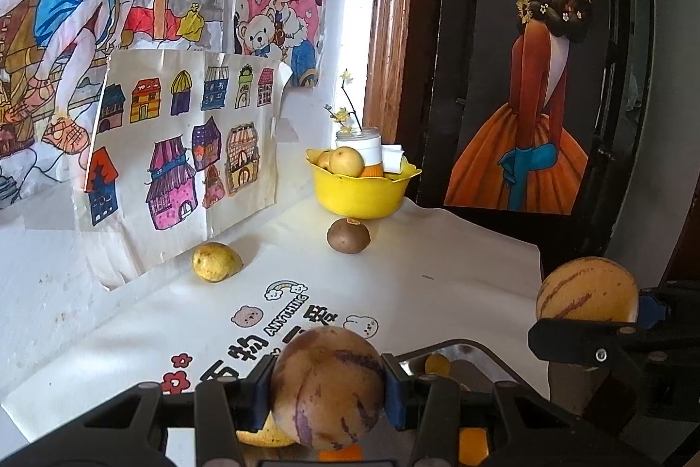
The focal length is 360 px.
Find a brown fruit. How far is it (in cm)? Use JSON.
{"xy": [347, 236], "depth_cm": 53.4}
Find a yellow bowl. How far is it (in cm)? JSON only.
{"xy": [358, 191], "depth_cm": 59.8}
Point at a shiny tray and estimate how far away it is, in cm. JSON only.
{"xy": [452, 354], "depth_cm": 37.5}
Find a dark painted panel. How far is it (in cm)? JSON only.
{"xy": [518, 85], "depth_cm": 83.1}
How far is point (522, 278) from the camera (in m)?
0.54
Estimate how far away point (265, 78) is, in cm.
48.9
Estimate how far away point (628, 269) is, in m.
1.14
